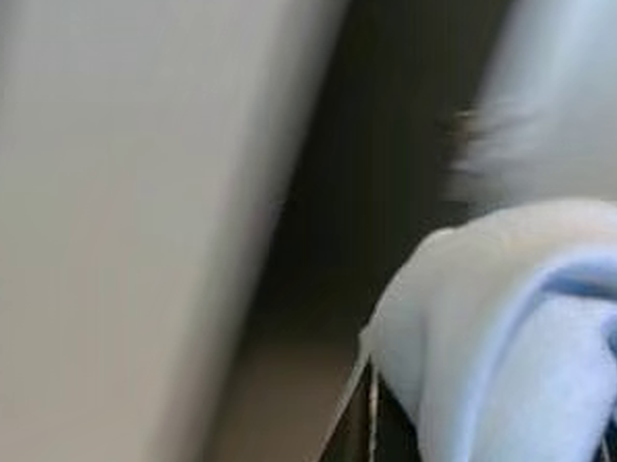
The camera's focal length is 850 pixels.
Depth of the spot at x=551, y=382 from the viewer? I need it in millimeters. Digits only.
75
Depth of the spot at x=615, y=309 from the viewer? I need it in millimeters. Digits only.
85
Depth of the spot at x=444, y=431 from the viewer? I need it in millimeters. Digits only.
74
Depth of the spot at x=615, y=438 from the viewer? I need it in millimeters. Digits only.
78
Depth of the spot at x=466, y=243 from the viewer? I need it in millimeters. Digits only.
92
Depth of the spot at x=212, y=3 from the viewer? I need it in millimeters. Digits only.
945
